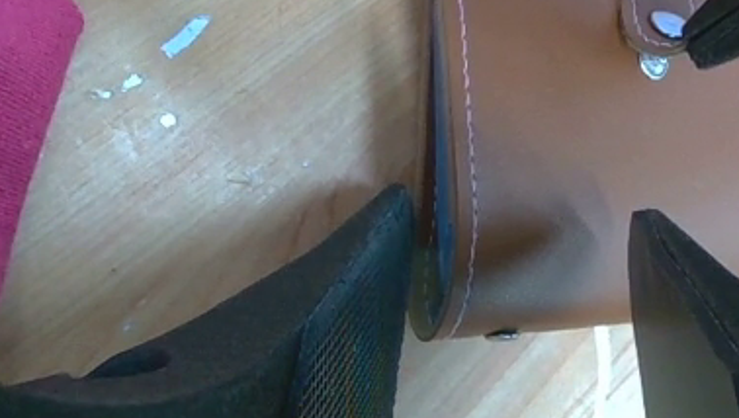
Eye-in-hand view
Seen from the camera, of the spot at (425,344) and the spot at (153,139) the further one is the spot at (425,344).
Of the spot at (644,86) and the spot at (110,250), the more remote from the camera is the spot at (644,86).
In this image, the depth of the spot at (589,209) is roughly 0.158 metres.
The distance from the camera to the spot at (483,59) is 0.149 metres.
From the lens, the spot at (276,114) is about 0.144 metres away.
